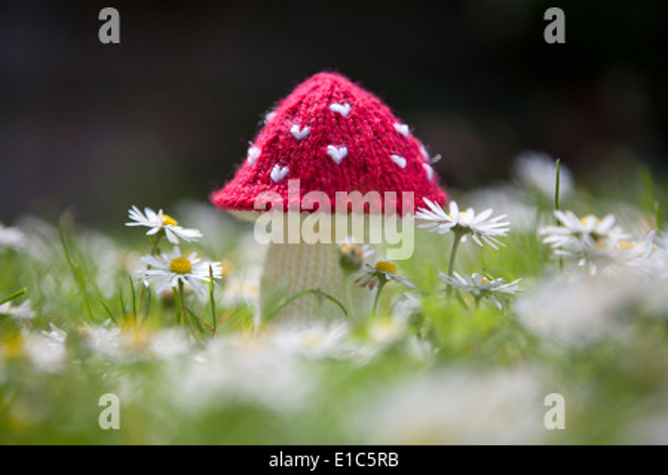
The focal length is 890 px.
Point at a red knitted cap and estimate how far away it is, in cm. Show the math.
Location: (333, 153)
Edge pixels: (247, 156), (425, 150)
Span in the image = √((425 − 247)² + (156 − 150)²) = 178 px
True span ≈ 4.5 cm
Distance from the camera = focal length × true span / span in the image = 890 × 4.5 / 178 = 22.5 cm
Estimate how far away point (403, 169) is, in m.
0.224
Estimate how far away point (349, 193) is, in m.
0.216
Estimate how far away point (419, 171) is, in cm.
22.9
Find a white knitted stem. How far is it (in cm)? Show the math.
Location: (308, 276)
Edge pixels: (264, 267), (370, 302)
Span in the image = √((370 − 264)² + (302 − 267)²) = 112 px
True span ≈ 3.0 cm
Distance from the camera = focal length × true span / span in the image = 890 × 3.0 / 112 = 23.8 cm
